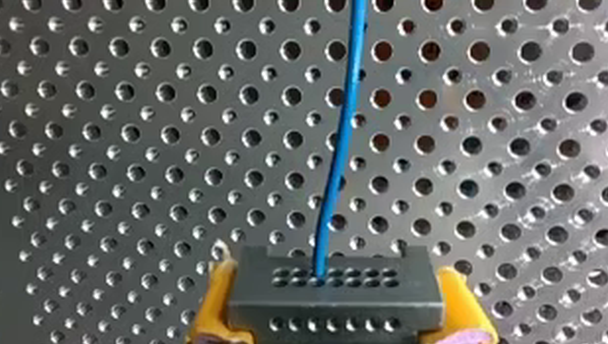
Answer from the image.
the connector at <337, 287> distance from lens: 5 in
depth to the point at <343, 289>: 5 in
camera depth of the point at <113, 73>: 11 in
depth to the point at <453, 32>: 10 in
